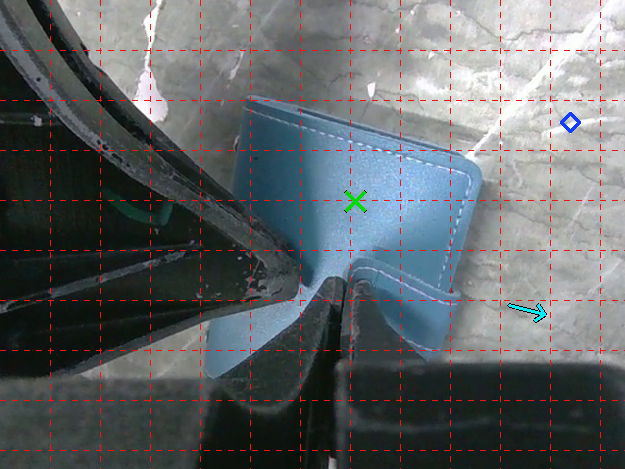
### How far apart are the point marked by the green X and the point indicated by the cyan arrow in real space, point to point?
around 69 millimeters

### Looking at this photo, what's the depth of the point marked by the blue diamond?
around 138 millimeters

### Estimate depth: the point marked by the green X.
around 152 millimeters

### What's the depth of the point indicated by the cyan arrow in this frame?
around 154 millimeters

